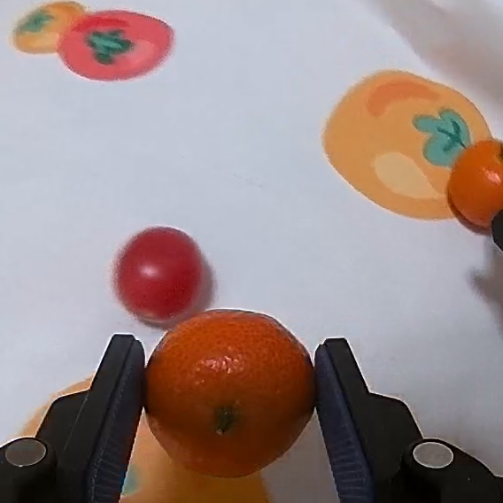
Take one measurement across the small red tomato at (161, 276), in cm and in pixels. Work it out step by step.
True size ≈ 3.2 cm
Edges: (118, 299), (202, 255)
Size in the image = sqrt((202 - 118)^2 + (299 - 255)^2) = 95 px
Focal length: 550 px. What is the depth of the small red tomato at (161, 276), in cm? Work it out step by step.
Depth = focal length * true size / size in the image = 550 * 3.2 / 95 = 18.5 cm
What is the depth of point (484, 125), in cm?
24.8
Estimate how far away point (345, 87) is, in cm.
25.8
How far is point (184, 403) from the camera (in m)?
0.104
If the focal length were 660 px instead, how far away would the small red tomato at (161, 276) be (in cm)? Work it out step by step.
Depth = focal length * true size / size in the image = 660 * 3.2 / 95 = 22.2 cm
